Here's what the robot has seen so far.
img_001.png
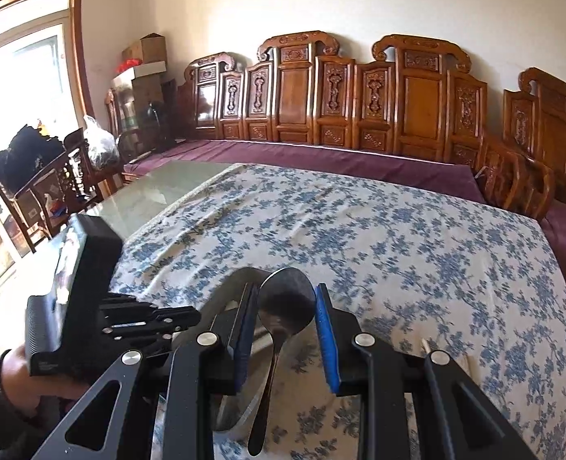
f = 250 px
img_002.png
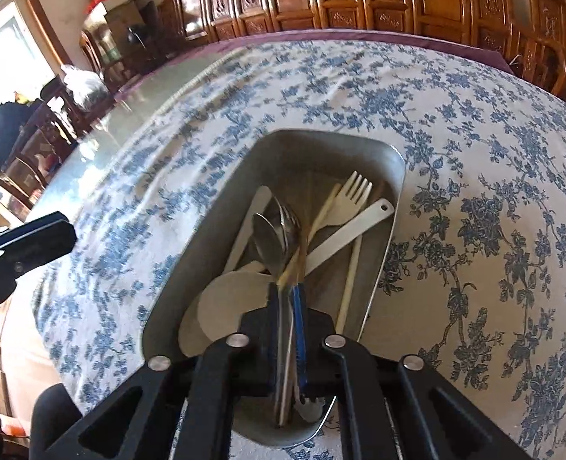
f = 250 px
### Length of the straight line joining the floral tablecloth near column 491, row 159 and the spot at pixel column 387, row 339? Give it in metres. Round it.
0.23m

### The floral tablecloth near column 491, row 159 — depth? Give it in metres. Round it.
0.20m

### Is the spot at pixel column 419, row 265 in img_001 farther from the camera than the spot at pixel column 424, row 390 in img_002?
yes

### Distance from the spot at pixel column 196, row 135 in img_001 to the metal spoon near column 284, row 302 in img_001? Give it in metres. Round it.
1.93m

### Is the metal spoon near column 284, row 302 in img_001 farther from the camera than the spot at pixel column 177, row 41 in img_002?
no

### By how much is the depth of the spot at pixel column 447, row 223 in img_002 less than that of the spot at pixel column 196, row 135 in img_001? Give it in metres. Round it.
1.58m

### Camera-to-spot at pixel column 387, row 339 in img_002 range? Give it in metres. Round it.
0.15m

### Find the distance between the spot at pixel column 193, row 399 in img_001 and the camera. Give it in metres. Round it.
0.05m

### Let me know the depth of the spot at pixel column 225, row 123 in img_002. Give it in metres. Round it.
0.34m

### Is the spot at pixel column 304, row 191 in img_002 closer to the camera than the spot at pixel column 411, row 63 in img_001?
yes

